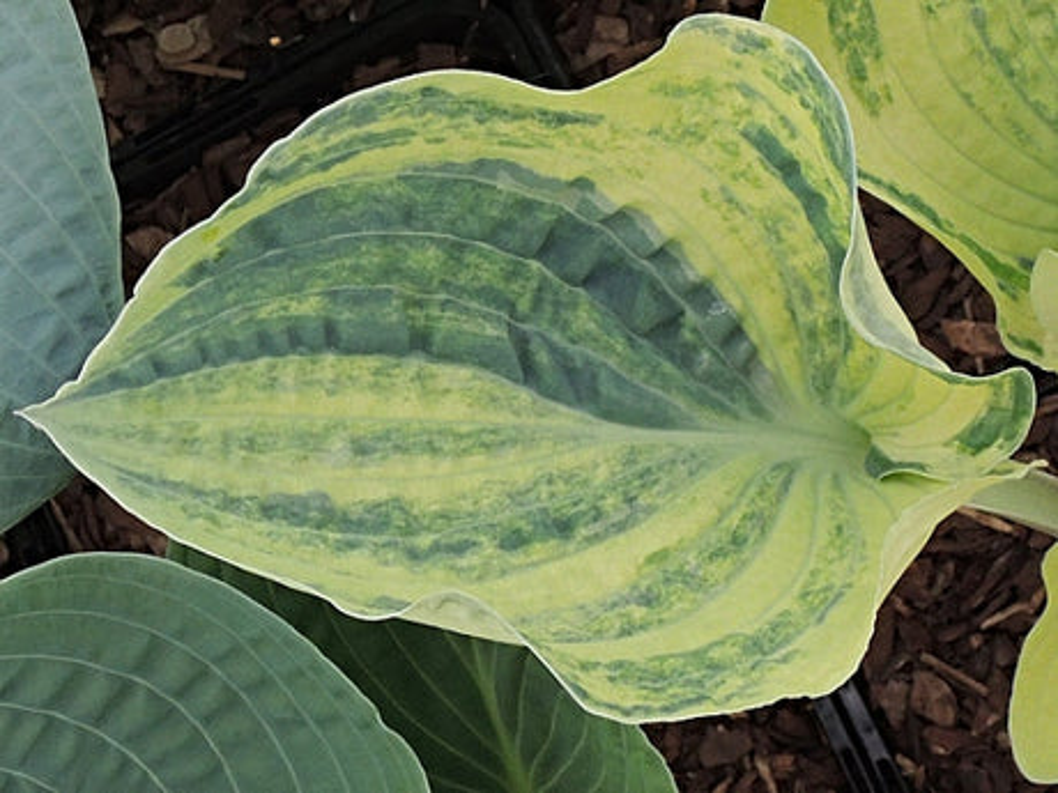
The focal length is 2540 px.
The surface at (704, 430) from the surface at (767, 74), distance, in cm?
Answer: ~9.6 cm
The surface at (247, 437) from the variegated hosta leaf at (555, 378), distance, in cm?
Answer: ~7.8 cm
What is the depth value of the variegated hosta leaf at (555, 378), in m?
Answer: ~0.627 m
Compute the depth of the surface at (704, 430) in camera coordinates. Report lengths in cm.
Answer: ~63.4 cm
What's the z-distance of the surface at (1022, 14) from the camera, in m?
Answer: ~0.664 m
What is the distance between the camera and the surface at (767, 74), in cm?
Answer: ~58.7 cm
